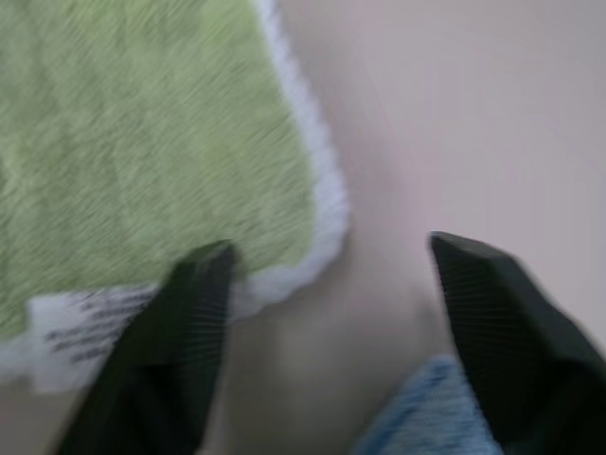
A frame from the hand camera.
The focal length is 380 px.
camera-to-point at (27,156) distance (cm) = 9.8
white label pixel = (90,318)
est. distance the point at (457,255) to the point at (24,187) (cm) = 10.9
